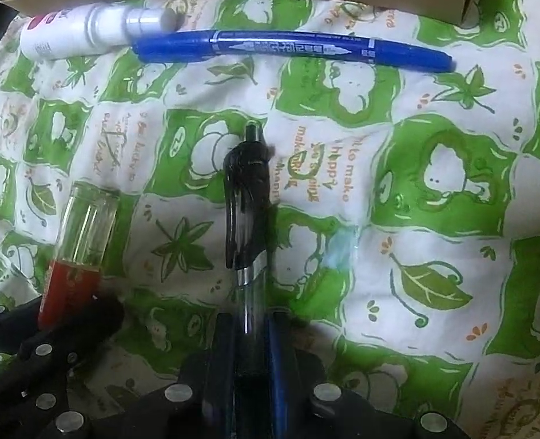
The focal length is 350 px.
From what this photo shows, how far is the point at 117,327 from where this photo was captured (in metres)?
0.13

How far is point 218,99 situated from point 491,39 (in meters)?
0.11

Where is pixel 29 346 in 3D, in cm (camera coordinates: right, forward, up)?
(-8.6, 9.9, -4.5)

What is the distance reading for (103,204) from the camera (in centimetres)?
13.7

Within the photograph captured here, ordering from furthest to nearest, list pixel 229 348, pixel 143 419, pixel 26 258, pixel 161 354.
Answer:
1. pixel 26 258
2. pixel 161 354
3. pixel 229 348
4. pixel 143 419

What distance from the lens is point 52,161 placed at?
152mm

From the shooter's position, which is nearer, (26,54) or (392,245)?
(392,245)

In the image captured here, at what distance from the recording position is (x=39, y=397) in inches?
3.13

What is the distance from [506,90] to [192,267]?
128 mm

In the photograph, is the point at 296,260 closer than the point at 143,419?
No

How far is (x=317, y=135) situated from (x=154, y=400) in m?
0.10

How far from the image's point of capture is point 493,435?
0.250 feet

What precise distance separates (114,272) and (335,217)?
0.09 metres

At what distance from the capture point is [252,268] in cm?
11.1

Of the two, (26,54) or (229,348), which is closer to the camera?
(229,348)

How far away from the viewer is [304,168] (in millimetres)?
115

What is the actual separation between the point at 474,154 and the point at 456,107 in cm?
1.7

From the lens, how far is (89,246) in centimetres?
13.5

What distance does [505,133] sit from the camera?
0.09 metres

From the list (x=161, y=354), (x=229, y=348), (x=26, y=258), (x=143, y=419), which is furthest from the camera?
(x=26, y=258)

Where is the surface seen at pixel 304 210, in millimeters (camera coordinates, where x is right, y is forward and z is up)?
(11, 113, 3)

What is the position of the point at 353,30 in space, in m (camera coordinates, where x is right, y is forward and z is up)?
(0.033, 0.119, 0.073)

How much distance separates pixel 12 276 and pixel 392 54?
0.673ft
